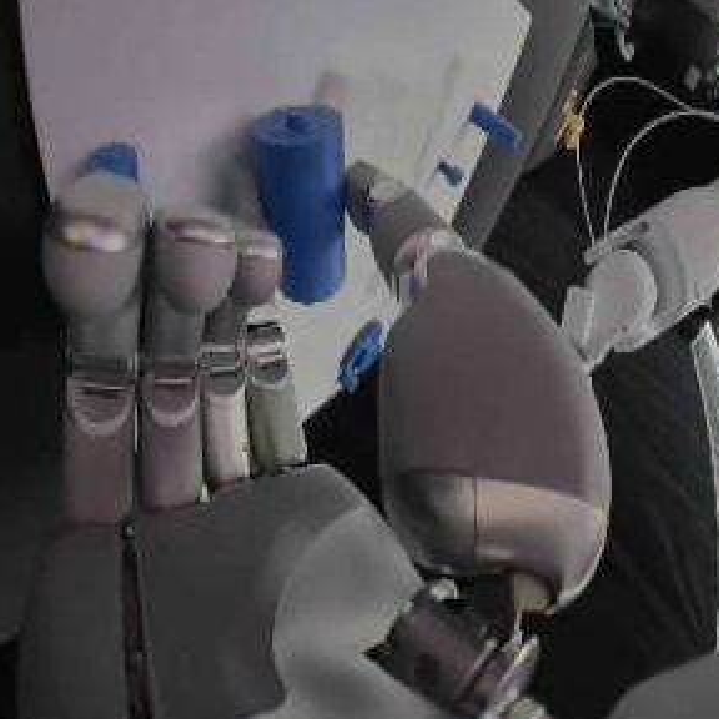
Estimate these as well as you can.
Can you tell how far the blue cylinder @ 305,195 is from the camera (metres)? 0.111 m from the camera.
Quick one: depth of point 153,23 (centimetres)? About 5.9 cm.
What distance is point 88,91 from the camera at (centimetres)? Somewhere near 5.7 cm.
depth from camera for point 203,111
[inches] Depth: 3.5 in.
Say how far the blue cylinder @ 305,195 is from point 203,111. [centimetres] Just about 4.3 cm.
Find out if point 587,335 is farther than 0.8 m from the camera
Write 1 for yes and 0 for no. 0
